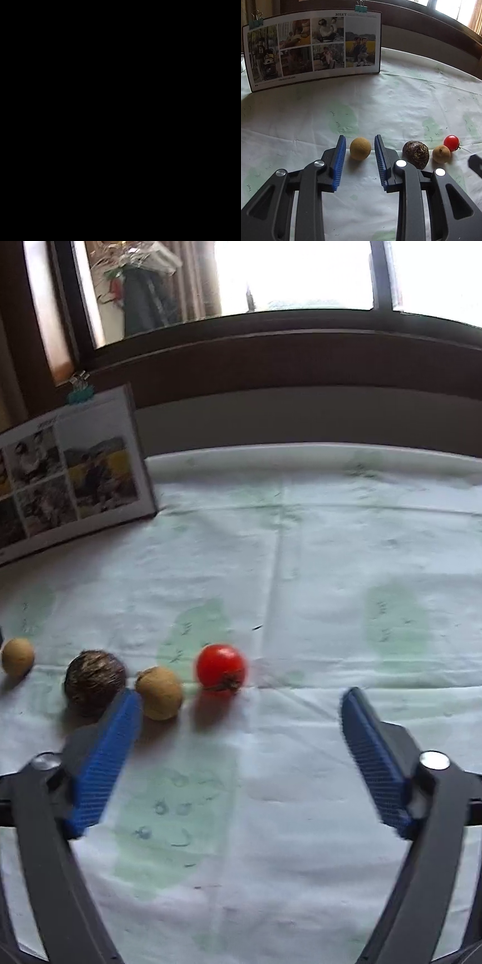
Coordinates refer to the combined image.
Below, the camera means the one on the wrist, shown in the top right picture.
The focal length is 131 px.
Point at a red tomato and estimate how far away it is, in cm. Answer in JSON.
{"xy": [451, 142], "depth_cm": 15.8}
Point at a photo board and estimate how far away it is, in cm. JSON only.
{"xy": [313, 50], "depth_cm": 22.0}
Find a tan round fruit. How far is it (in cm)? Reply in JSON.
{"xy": [360, 148], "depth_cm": 14.2}
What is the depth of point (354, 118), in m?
0.194
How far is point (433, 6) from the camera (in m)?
0.503
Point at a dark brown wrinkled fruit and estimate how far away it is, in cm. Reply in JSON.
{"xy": [416, 154], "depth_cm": 14.0}
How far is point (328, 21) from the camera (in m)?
0.202
